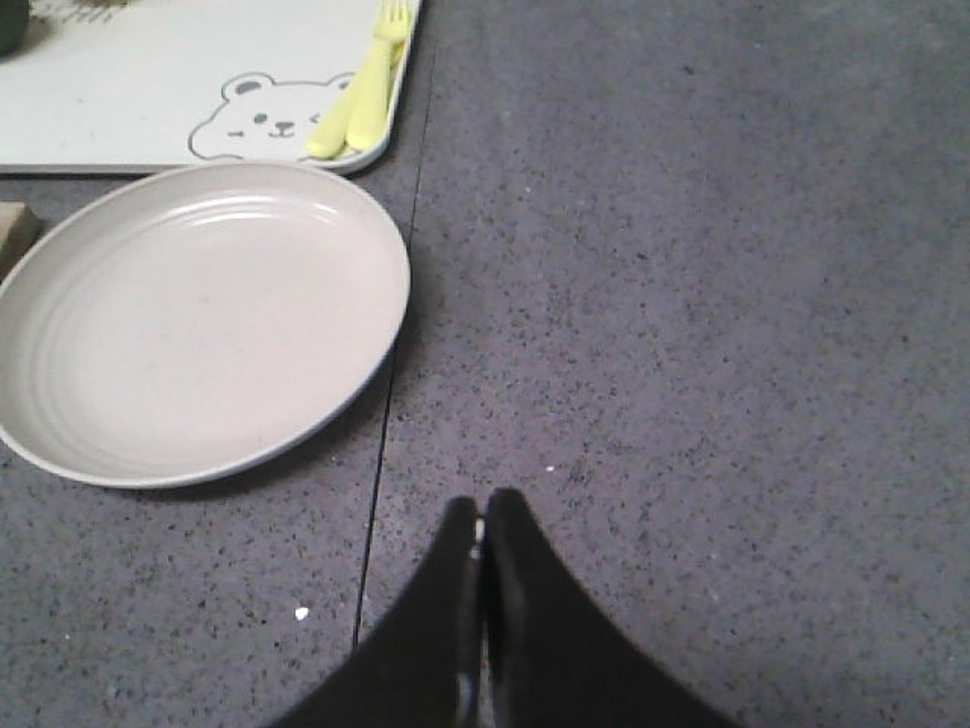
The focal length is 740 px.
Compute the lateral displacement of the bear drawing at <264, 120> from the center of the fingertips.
left 0.14 meters
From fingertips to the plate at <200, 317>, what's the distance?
0.30 meters
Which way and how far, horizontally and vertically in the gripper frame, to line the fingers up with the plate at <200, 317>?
left 0.14 meters / down 0.05 meters
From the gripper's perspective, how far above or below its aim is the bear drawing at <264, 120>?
up 0.04 meters
